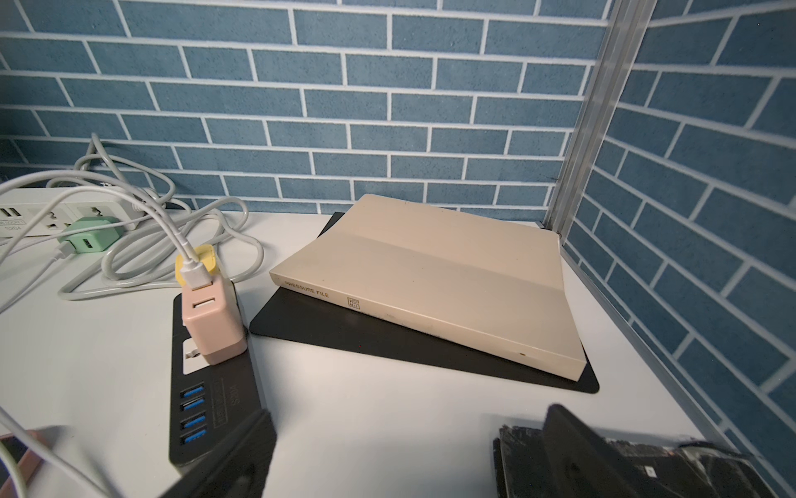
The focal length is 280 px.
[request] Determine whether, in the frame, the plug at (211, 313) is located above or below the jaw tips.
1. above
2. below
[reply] 1. above
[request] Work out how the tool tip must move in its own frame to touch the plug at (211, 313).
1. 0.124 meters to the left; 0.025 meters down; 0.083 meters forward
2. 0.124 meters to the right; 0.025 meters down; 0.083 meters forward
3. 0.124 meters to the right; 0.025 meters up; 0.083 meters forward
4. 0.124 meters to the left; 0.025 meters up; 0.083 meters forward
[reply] 1. 0.124 meters to the left; 0.025 meters down; 0.083 meters forward
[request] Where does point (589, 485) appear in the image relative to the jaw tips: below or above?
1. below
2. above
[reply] 1. below
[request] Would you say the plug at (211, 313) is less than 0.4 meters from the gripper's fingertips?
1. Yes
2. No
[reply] 1. Yes
